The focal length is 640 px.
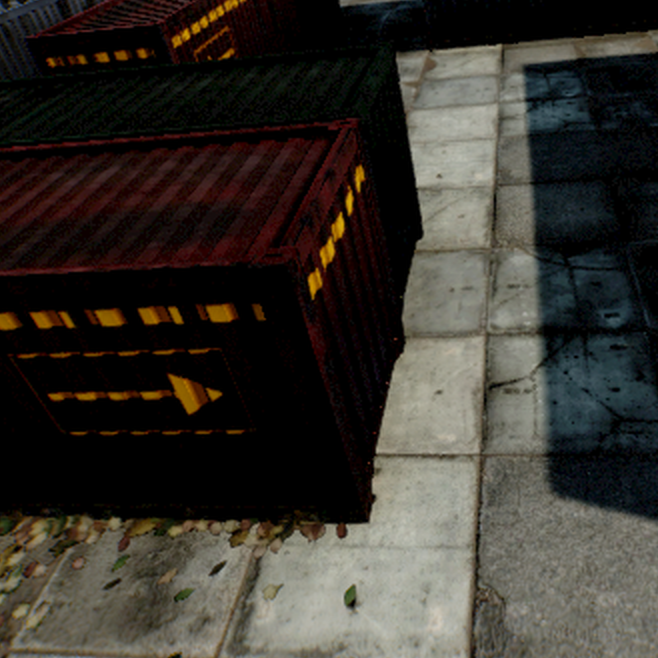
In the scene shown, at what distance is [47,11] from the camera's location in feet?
53.9

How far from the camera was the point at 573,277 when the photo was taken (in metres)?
8.38

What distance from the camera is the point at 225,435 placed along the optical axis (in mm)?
5985

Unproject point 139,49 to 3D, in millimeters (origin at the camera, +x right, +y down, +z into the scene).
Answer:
(-3313, -5105, 11985)

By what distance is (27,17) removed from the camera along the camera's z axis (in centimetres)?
1585

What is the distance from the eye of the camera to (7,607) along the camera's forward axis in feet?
22.0

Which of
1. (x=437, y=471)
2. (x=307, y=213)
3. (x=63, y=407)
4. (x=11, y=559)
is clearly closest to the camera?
(x=307, y=213)

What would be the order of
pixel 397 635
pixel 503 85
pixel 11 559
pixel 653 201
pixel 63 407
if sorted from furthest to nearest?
pixel 503 85 → pixel 653 201 → pixel 11 559 → pixel 63 407 → pixel 397 635

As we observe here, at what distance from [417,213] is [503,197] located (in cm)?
186

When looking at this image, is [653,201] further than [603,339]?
Yes

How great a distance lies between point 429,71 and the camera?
53.1 ft

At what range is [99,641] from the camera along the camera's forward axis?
6184 millimetres

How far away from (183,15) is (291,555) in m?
10.4

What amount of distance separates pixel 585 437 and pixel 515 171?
621cm

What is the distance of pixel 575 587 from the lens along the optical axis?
5290mm

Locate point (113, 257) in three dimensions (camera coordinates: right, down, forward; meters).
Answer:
(-1.61, -0.59, 5.34)

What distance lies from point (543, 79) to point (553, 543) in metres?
12.1

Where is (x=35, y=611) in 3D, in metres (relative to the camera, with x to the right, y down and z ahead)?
(-2.55, 2.50, 6.60)

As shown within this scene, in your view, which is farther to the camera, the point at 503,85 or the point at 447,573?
the point at 503,85

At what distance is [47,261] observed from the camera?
551cm

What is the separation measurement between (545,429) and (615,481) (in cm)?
92

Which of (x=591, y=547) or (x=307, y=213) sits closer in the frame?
(x=307, y=213)

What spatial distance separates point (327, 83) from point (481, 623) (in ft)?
19.9
